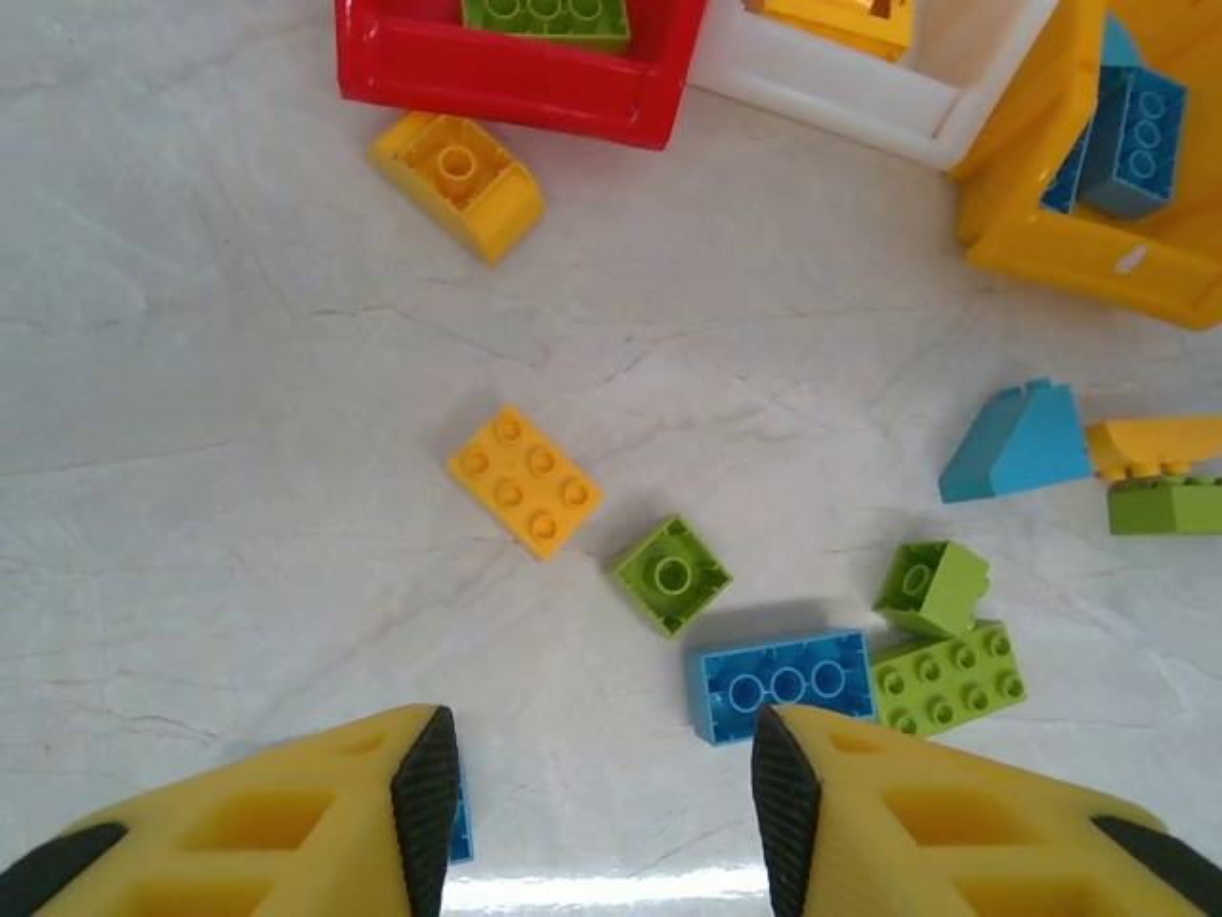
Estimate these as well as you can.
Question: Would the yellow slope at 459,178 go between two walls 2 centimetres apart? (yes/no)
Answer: no

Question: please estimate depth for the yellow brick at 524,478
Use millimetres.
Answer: 261 millimetres, roughly.

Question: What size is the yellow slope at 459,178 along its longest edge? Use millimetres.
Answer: About 60 millimetres, I think.

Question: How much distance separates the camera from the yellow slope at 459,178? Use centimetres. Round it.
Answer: Approximately 27 centimetres.

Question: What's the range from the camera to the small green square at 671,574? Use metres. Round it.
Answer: Roughly 0.27 metres from the viewpoint.

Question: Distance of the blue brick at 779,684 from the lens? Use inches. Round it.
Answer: Roughly 11 inches from the viewpoint.

